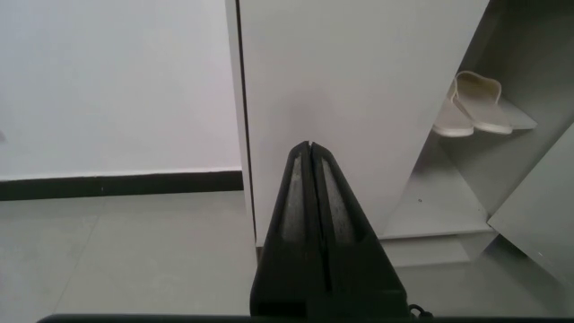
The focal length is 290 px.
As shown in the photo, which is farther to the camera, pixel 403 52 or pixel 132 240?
pixel 132 240

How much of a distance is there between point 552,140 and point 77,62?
2.631 ft

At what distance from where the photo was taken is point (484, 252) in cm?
68.0

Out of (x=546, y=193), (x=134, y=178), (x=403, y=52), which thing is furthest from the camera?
(x=134, y=178)

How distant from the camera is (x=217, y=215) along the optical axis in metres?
0.713

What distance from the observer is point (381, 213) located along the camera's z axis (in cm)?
47.9

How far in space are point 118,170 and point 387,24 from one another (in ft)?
2.207

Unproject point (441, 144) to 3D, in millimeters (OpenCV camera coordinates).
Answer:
(382, -53, 722)

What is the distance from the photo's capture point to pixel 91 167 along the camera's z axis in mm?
689

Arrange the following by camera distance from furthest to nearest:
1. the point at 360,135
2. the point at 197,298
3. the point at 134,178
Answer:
the point at 134,178 > the point at 197,298 > the point at 360,135

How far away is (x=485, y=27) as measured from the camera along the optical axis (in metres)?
0.551

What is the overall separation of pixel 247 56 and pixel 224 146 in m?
0.429

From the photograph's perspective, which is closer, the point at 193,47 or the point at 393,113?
the point at 393,113

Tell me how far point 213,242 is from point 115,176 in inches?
11.46

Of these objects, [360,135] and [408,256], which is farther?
[408,256]

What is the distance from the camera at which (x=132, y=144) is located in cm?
65.8

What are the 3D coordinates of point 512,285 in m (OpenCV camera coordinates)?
(0.486, 0.257, 0.630)

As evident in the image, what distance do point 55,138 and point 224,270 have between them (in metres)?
0.464

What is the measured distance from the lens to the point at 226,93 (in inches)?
23.33

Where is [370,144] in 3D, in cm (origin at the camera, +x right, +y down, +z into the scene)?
(10.6, -2.7, 37.0)

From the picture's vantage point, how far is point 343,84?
0.307 metres

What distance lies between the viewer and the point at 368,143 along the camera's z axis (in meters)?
0.367

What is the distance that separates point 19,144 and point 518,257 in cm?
114.6
